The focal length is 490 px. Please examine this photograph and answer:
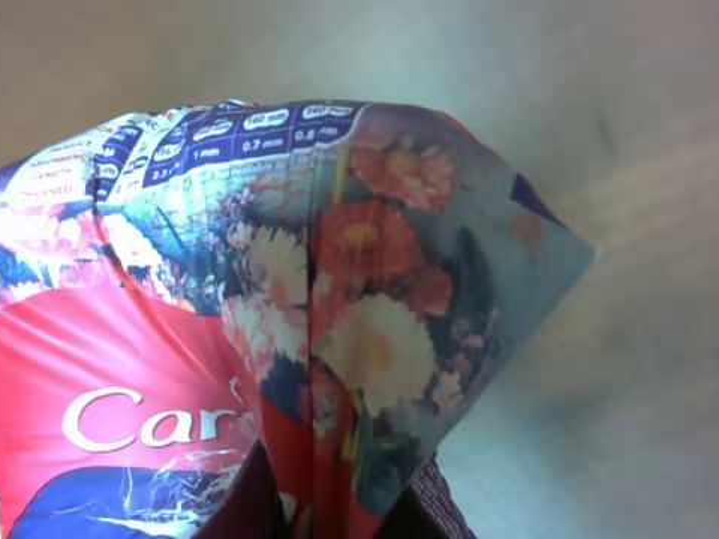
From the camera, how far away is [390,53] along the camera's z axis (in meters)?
0.183

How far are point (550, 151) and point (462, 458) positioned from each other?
12.6 cm

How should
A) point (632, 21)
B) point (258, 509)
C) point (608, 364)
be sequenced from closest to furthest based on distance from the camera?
point (258, 509), point (632, 21), point (608, 364)

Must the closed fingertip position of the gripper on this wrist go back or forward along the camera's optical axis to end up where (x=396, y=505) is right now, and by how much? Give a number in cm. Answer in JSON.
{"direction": "back", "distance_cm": 3.3}

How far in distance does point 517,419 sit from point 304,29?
0.575ft

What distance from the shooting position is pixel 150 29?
0.194 meters

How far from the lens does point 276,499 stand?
0.064 meters

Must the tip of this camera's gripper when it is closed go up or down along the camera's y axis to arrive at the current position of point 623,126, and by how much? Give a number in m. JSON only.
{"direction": "up", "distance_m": 0.084}

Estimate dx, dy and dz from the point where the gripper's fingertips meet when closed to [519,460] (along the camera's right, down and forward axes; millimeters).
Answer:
(72, 43, 107)

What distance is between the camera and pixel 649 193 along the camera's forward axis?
0.179 meters

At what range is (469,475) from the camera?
0.676 feet

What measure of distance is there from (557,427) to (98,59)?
0.244m

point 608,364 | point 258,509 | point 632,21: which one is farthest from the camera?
point 608,364

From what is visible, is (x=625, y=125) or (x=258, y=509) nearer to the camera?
(x=258, y=509)

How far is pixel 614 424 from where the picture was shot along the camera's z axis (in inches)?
7.65

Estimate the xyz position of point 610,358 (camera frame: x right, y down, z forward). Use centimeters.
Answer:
(9.4, 3.4, 19.1)

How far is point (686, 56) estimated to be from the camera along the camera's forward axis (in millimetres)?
170

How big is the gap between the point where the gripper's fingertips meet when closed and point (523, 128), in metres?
0.139

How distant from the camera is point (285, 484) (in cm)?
6.7

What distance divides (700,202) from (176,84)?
20.3 centimetres

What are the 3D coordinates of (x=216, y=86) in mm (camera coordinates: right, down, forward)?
(-59, -75, 194)

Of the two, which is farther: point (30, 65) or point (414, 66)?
point (30, 65)

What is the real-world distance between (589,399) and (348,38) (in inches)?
6.55

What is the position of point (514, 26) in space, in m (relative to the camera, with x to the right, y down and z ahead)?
(0.055, -0.086, 0.175)

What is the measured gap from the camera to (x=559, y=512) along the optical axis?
203mm

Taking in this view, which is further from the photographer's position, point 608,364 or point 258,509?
point 608,364

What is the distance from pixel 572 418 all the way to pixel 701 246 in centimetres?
7.8
